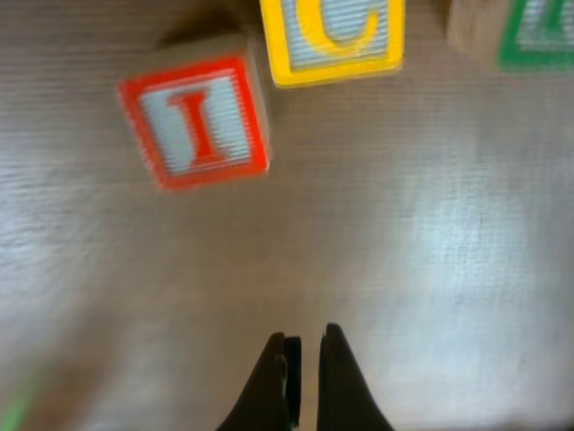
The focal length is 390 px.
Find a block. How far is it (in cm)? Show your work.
Location: (334, 33)
Edge pixels: (267, 41), (403, 41)
Size in pixels = 403 - 267 = 136 px
True size ≈ 3.0 cm
Depth = focal length × true size / size in pixels = 390 × 3.0 / 136 = 8.6 cm
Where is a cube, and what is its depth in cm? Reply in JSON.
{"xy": [525, 32], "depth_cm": 8.7}
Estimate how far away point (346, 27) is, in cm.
8.4
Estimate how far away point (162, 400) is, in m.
0.215
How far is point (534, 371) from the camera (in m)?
0.216
